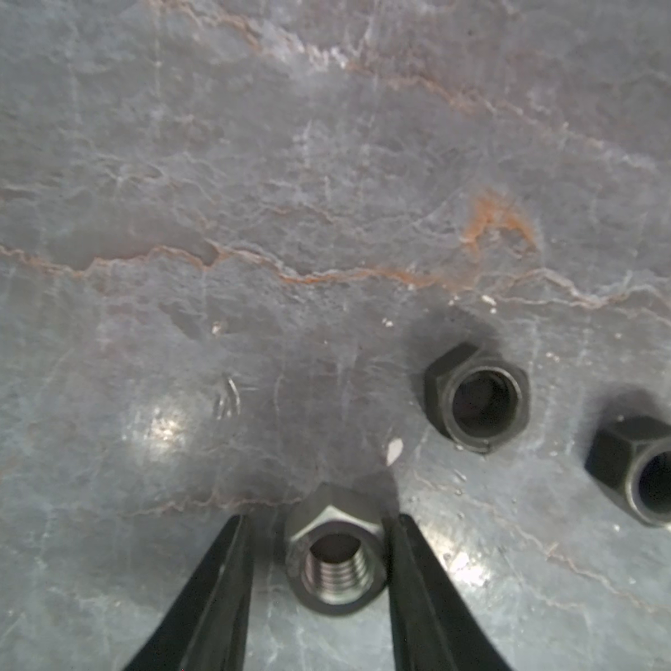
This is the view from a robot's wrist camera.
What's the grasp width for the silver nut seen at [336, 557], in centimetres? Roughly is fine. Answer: Around 2 cm.
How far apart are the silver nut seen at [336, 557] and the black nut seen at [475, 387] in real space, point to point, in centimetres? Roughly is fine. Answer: Around 5 cm.
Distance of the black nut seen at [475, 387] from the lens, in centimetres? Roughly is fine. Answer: Around 9 cm.
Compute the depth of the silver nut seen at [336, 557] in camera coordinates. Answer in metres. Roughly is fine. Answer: Around 0.10 m.
